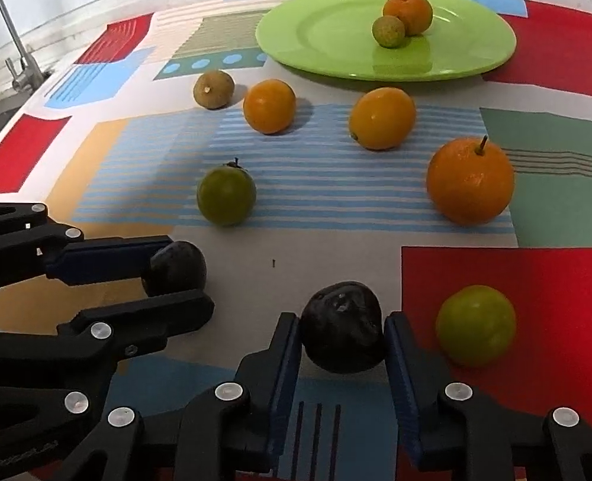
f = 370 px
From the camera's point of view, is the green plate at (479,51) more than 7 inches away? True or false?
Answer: True
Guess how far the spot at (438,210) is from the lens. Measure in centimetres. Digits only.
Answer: 15.4
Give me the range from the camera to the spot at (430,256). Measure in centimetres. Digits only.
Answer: 14.9
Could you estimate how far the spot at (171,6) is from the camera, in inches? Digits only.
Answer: 14.8
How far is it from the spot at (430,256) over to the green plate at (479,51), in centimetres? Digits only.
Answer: 18.3
